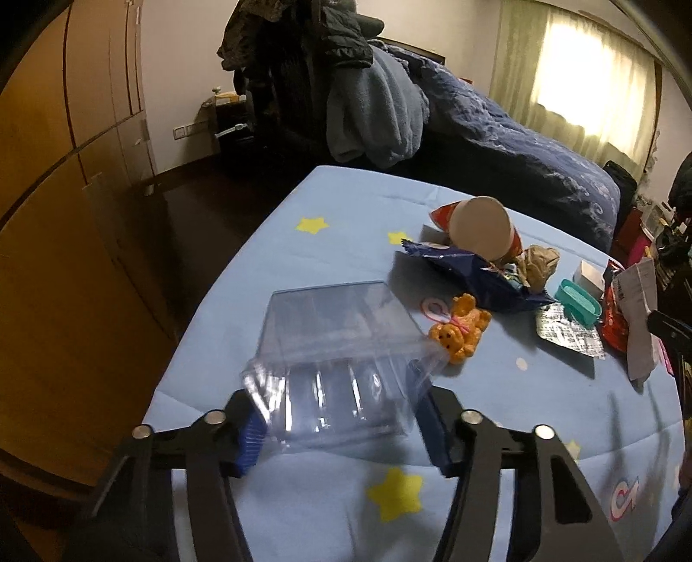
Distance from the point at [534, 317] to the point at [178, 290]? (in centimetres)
Best guess: 98.4 cm.
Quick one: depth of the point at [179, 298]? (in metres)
About 0.797 m from the camera.
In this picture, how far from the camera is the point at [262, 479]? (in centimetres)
The point at [262, 479] sits about 9.5 cm away.
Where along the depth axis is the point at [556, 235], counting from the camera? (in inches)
11.1 in.
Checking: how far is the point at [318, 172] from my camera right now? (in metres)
Close to 0.318 m.
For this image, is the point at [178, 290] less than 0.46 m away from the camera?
No
